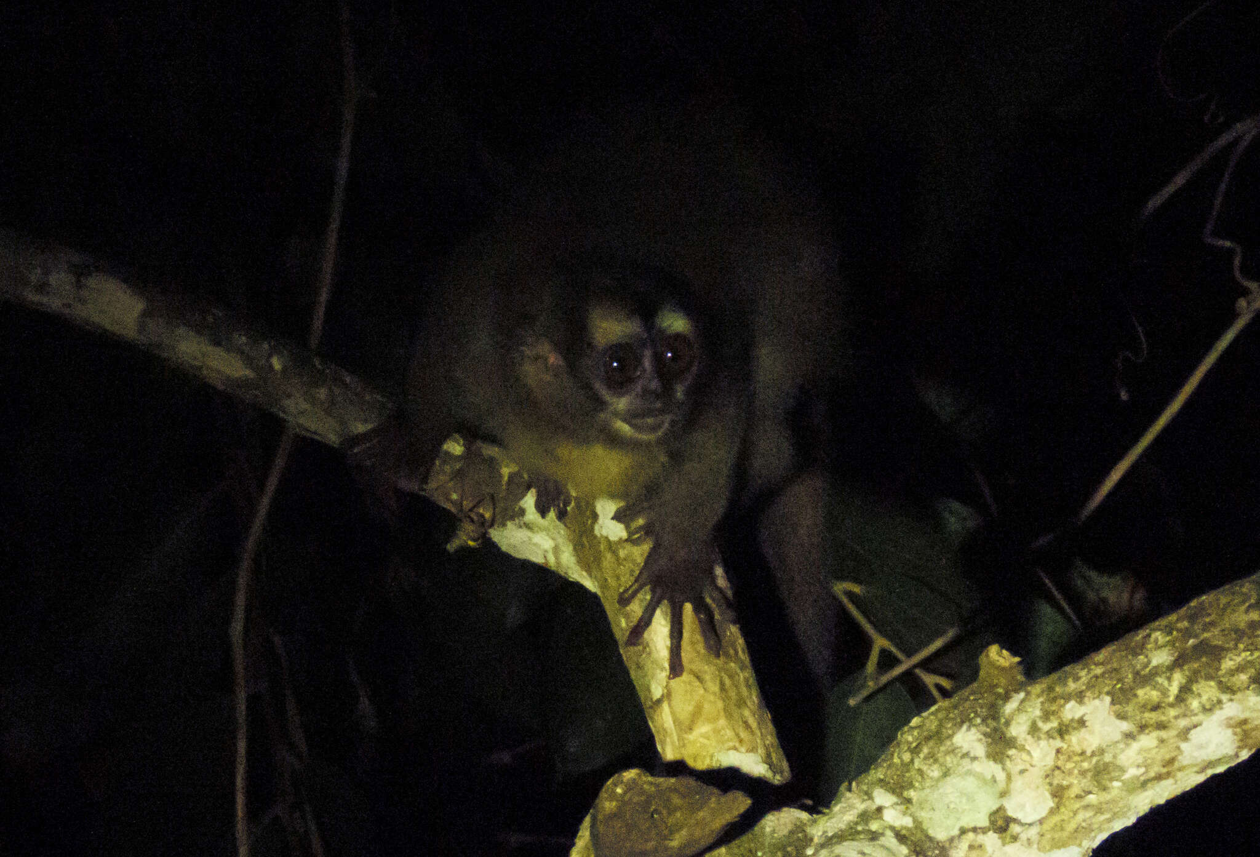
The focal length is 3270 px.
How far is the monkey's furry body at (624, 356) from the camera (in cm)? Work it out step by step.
Endpoints: (606, 118), (819, 680)
True size: about 23.1 cm
Size in pixels = sqrt((819 - 606)^2 + (680 - 118)^2) = 601 px
Distance = focal length * true size / size in pixels = 3270 * 23.1 / 601 = 125.7 cm
